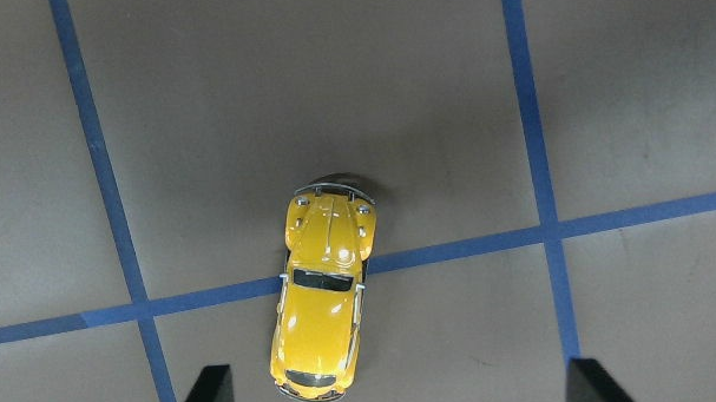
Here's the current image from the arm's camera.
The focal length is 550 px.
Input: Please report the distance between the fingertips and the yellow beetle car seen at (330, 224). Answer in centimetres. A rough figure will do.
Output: 13 centimetres, roughly.
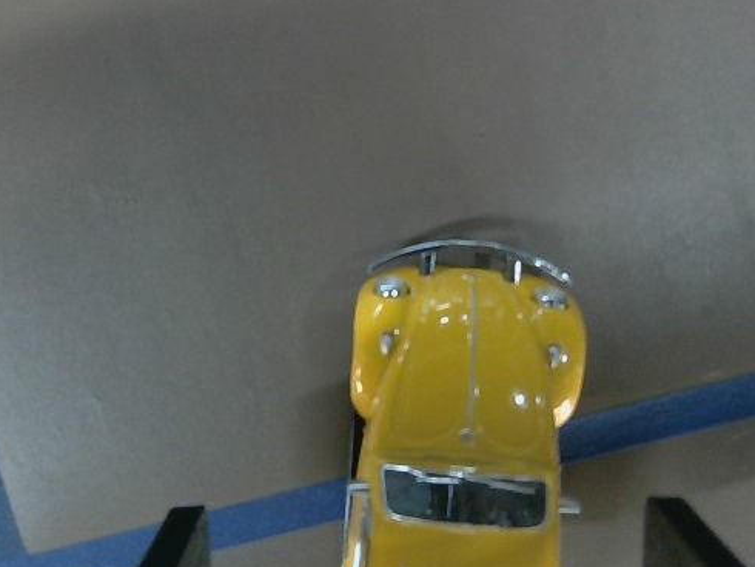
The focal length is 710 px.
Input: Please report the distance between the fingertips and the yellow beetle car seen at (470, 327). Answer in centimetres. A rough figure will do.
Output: 5 centimetres, roughly.
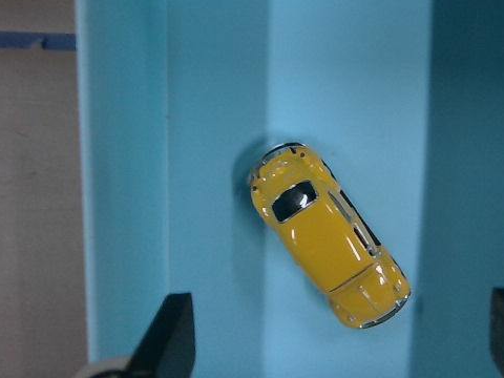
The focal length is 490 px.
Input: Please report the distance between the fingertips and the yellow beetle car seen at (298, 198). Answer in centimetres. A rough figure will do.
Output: 11 centimetres, roughly.
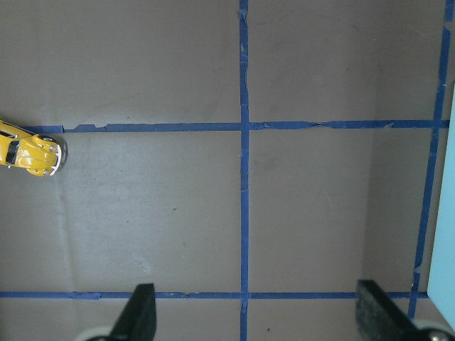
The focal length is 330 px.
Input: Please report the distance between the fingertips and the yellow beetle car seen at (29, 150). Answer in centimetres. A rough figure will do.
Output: 36 centimetres, roughly.
